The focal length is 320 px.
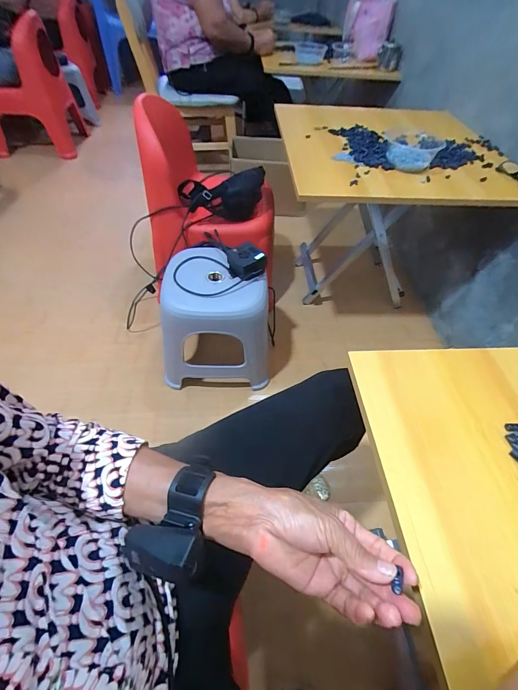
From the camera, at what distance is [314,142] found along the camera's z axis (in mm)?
899

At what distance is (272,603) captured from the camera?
0.632 m

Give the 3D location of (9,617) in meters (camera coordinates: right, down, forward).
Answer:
(-0.179, 0.196, 0.229)

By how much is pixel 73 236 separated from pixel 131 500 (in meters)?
1.762

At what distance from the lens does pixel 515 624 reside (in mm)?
256

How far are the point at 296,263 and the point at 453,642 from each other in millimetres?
1216

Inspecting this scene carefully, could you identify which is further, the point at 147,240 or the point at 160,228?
the point at 147,240

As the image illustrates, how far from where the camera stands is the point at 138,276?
1261 millimetres

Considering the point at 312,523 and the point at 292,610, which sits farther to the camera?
the point at 292,610

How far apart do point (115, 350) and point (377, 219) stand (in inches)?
35.59

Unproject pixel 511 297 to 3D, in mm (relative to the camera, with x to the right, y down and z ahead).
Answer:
(686, -129, 864)

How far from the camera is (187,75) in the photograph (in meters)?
1.540

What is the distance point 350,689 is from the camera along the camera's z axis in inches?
22.06

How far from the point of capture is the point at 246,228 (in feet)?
3.101

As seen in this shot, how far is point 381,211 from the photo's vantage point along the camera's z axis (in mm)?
905

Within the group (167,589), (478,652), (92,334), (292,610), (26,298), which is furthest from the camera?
(26,298)

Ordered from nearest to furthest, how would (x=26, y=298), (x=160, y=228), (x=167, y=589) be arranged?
(x=167, y=589)
(x=160, y=228)
(x=26, y=298)

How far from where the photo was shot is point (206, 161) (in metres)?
1.836

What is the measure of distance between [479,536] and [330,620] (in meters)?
0.488

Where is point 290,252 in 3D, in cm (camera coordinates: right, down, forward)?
(13.6, -39.4, 135.2)

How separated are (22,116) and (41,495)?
7.685 feet

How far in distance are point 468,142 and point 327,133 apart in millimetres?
404

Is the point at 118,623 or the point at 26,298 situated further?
the point at 26,298
